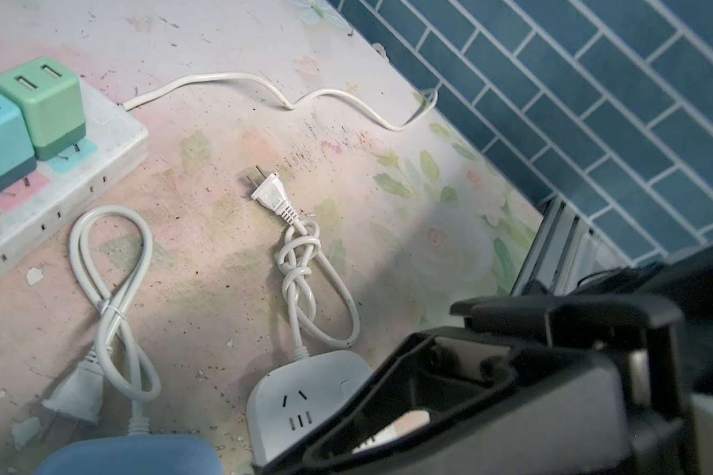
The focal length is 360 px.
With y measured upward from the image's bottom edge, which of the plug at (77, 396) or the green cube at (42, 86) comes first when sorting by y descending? The green cube.
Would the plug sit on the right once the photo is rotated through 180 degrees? Yes.
